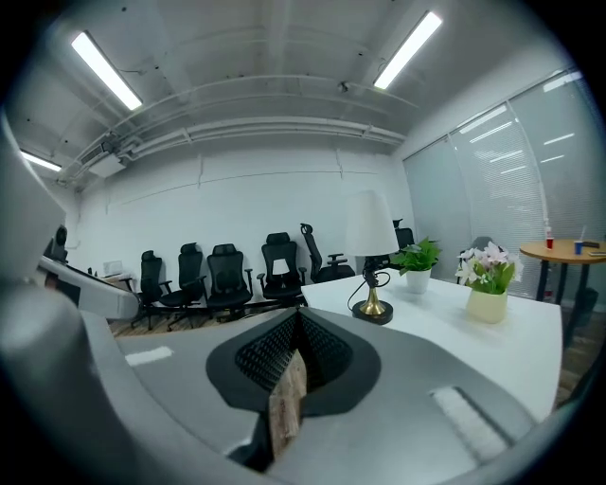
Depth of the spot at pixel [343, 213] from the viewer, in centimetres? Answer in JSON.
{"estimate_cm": 234.7}
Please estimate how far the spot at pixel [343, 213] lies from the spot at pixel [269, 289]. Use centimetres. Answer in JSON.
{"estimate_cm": 165.6}
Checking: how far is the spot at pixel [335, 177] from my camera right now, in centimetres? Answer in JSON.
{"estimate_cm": 237.8}
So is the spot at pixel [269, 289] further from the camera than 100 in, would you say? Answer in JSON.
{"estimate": false}
